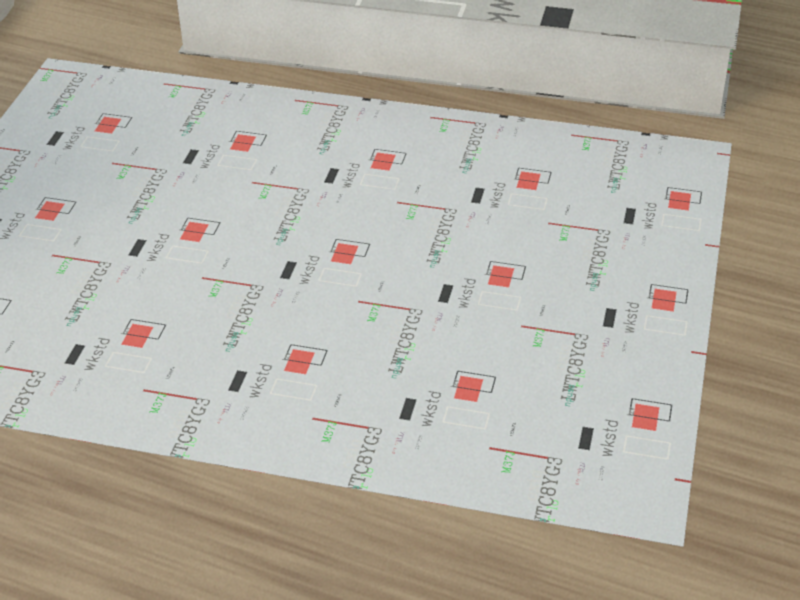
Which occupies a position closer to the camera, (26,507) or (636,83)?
(26,507)

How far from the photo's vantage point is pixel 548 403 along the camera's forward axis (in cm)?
47.5

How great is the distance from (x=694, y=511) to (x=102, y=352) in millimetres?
205

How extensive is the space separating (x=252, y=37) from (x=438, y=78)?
3.26 inches

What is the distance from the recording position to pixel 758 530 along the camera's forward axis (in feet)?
1.43

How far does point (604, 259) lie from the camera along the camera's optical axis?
530mm

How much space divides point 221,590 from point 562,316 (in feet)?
0.52

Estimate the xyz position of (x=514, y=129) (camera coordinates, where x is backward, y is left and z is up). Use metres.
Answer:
(-0.592, -0.047, 0.070)

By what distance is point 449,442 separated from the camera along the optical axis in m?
0.46

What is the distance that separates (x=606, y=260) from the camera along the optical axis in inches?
20.83

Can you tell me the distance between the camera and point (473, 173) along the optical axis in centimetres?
57.0

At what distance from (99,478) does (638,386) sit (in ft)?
0.58

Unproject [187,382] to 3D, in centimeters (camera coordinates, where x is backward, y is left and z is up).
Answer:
(-48.5, 7.1, -2.8)

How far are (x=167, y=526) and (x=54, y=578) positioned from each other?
0.04m

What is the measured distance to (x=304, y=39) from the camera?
2.035ft

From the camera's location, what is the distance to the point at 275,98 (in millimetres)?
611

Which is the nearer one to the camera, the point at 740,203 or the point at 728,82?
the point at 740,203

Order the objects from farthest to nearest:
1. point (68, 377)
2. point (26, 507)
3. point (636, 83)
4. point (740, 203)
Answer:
point (636, 83)
point (740, 203)
point (68, 377)
point (26, 507)

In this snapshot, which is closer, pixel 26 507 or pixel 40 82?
pixel 26 507

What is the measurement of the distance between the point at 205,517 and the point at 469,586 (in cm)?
8.4

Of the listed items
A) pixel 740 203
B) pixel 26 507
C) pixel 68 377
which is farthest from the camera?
pixel 740 203

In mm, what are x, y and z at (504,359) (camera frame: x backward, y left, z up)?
(-491, -35, -20)

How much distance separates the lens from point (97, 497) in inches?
17.64
